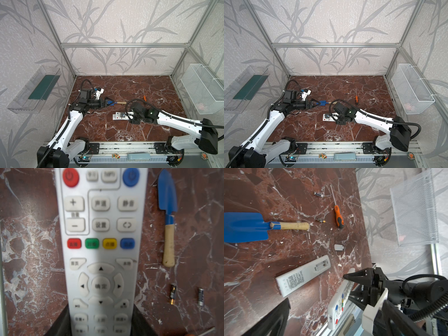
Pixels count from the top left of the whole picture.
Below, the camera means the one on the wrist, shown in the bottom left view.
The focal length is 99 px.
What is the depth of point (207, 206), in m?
0.271
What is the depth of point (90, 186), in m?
0.051
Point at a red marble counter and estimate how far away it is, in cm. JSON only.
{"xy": [30, 251], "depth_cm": 17.1}
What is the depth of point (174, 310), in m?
0.253
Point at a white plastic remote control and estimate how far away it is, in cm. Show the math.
Location: (99, 251)
Edges: (62, 247), (139, 247)
Span in the image = 139 - 62 = 77 px
Physical span ≈ 4.6 cm
Distance = focal length × physical span / span in the image = 99 × 4.6 / 77 = 5.9 cm
